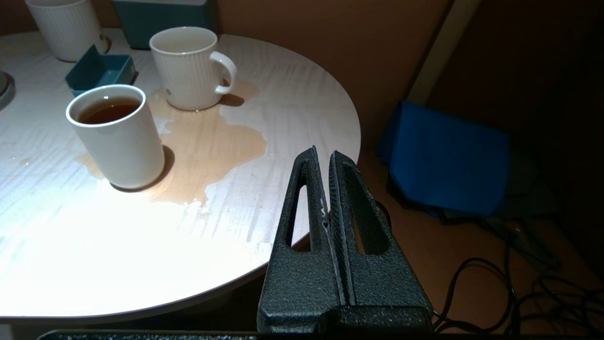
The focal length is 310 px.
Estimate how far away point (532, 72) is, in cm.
64.4
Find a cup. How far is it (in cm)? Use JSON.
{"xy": [188, 66], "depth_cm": 41.4}
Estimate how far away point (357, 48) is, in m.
0.71
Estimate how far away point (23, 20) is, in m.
0.66
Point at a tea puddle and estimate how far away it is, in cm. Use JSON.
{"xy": [213, 141], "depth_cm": 42.2}
